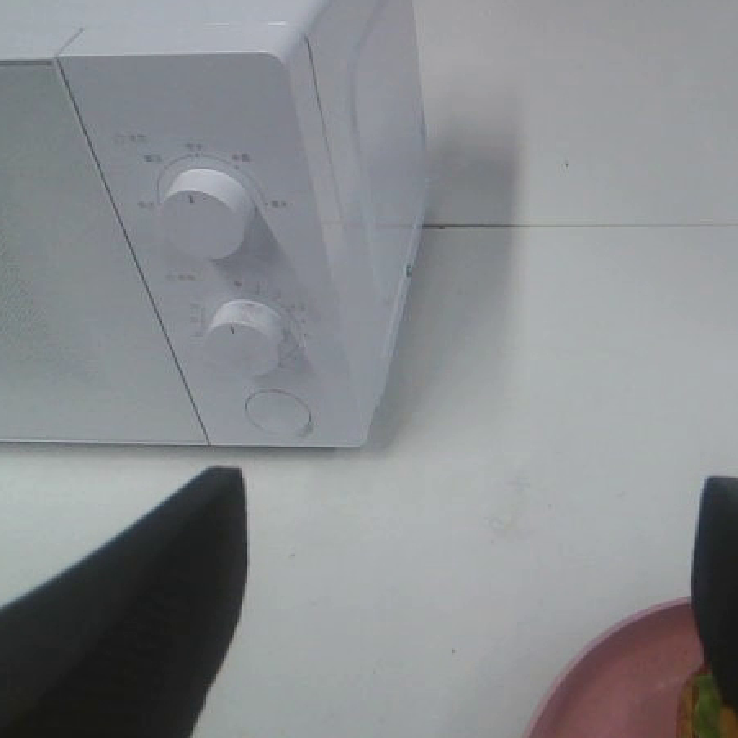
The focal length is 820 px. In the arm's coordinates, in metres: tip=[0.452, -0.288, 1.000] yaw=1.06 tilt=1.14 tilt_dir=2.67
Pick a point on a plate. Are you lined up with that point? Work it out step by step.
Plate: pixel (609, 681)
Where the gripper would land, going straight down: below the picture
Offset right in the picture ≈ 0.041 m
Offset up in the picture ≈ 0.076 m
Picture right, in the arm's axes = (cos(yaw), sin(yaw)) = (cos(1.06), sin(1.06)) = (0.489, 0.872)
Picture up, in the arm's axes = (-sin(yaw), cos(yaw)) = (-0.872, 0.489)
Move = offset right · picture right + offset up · picture up = 0.041 · (0.489, 0.872) + 0.076 · (-0.872, 0.489) = (-0.046, 0.073) m
Target = tip + move = (0.452, -0.288) + (-0.046, 0.073) = (0.406, -0.215) m
Length of the move = √((-0.046)² + 0.073²) = 0.086 m
Lined up (within 0.02 m)? 0.086 ≥ 0.02, so no
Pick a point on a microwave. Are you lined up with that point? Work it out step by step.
Microwave: pixel (339, 200)
Where the gripper would land, going straight down: below the picture
Offset right in the picture ≈ -0.072 m
Offset up in the picture ≈ 0.260 m
Picture right, in the arm's axes = (cos(yaw), sin(yaw)) = (cos(1.06), sin(1.06)) = (0.489, 0.872)
Picture up, in the arm's axes = (-sin(yaw), cos(yaw)) = (-0.872, 0.489)
Move = offset right · picture right + offset up · picture up = -0.072 · (0.489, 0.872) + 0.260 · (-0.872, 0.489) = (-0.262, 0.064) m
Target = tip + move = (0.452, -0.288) + (-0.262, 0.064) = (0.190, -0.224) m
Length of the move = √((-0.262)² + 0.064²) = 0.270 m
Lined up (within 0.02 m)? 0.270 ≥ 0.02, so no
